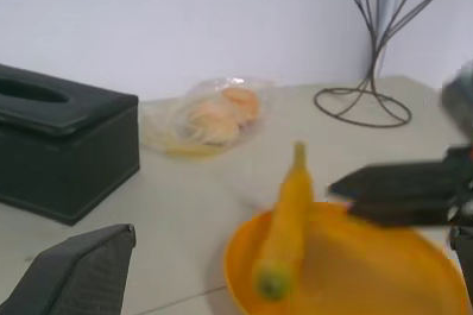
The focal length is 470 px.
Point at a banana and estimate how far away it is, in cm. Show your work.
Pixel: (282, 228)
Edges: (272, 217), (306, 227)
Apparent span = sqrt((306 - 272)^2 + (227 - 217)^2) = 35 px
True span: about 3.0 cm
Depth = focal length * true span / apparent span = 470 * 3.0 / 35 = 40.3 cm
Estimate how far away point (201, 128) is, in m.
0.605
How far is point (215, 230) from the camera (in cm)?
45.0
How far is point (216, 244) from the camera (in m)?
0.431
